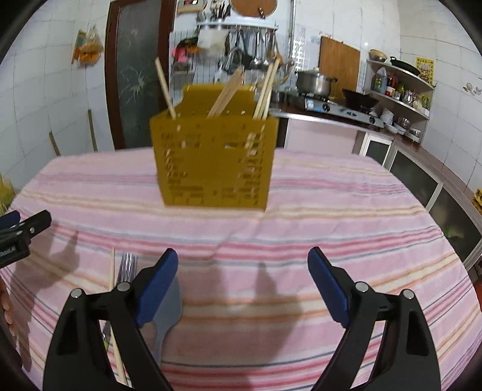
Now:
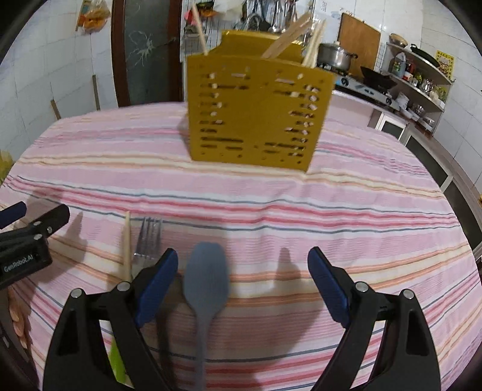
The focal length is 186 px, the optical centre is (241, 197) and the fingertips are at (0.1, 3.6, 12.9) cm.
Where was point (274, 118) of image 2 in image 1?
[227, 167]
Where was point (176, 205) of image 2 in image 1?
[149, 244]
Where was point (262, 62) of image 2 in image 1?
[208, 121]
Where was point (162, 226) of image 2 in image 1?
[136, 261]
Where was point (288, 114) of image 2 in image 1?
[238, 162]
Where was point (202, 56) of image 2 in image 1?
[165, 116]
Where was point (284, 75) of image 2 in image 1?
[228, 129]
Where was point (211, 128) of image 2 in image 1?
[175, 179]
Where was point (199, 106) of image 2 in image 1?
[164, 162]
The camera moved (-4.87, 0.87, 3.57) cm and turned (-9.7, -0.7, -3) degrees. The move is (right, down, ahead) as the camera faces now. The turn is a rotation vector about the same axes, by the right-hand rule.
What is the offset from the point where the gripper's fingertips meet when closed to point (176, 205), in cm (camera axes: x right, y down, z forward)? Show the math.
In image 1: (149, 244)
Lens distortion: too large to triangulate
Depth ≈ 17.4 cm
Right of the camera ≈ -6.4 cm
Down from the camera ≈ 0.8 cm
From the fingertips = (right, down, depth) - fingertips = (-6.4, 0.8, 17.4) - (0.1, 3.6, 12.9) = (-6.5, -2.8, 4.5) cm
Is that point where the fingertips would close? no
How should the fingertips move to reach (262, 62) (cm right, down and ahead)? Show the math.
In image 1: (208, 121)
Lens distortion: too large to triangulate
Depth ≈ 14.0 cm
Right of the camera ≈ 2.0 cm
Down from the camera ≈ -12.7 cm
From the fingertips = (right, down, depth) - fingertips = (2.0, -12.7, 14.0) - (0.1, 3.6, 12.9) = (1.9, -16.3, 1.1) cm
Is that point where the fingertips would close? no
